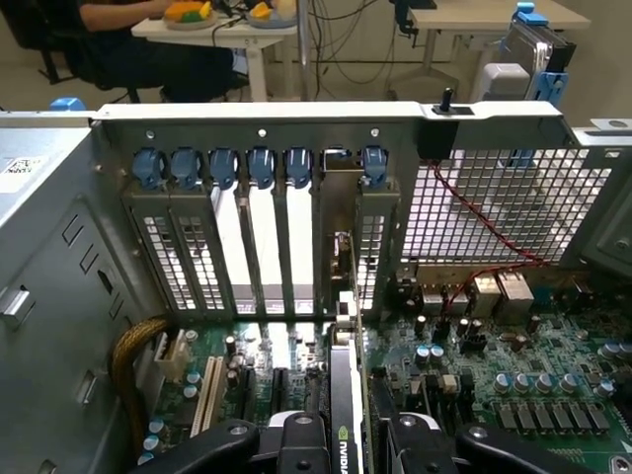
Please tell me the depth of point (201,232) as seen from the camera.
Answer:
Close to 223 millimeters.
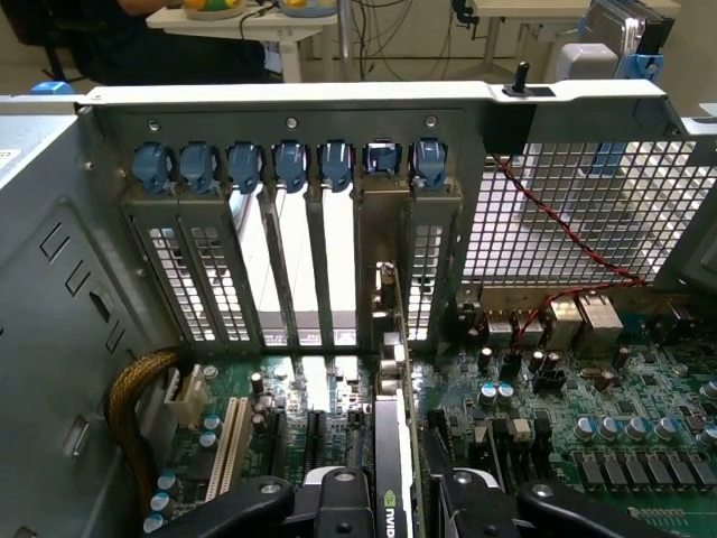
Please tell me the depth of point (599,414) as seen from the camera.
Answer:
Close to 233 millimeters.
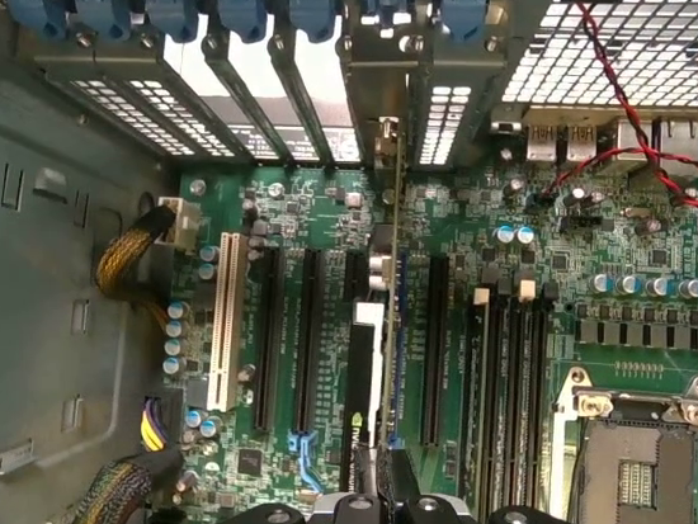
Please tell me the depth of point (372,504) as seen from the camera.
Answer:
Close to 108 millimeters.
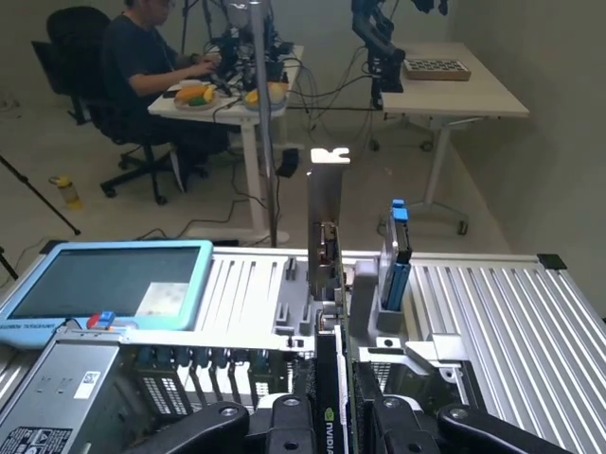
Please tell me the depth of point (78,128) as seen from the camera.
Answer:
Close to 3269 millimeters.
